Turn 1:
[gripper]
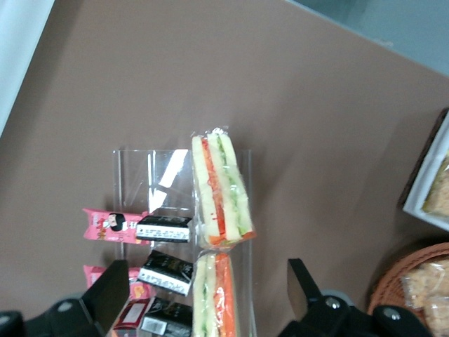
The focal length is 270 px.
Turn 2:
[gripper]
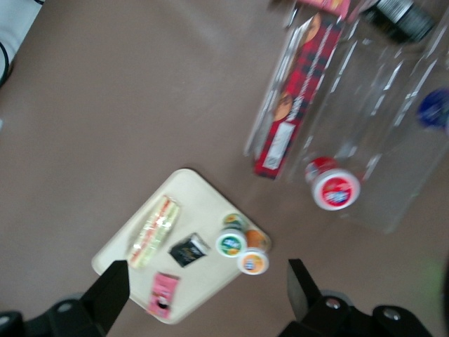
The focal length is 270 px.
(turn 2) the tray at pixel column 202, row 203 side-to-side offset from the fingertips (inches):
1.8 to the left
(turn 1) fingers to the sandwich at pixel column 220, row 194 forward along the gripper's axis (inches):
5.2
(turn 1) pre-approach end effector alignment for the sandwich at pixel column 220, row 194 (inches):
0.1 to the right, 0.4 up
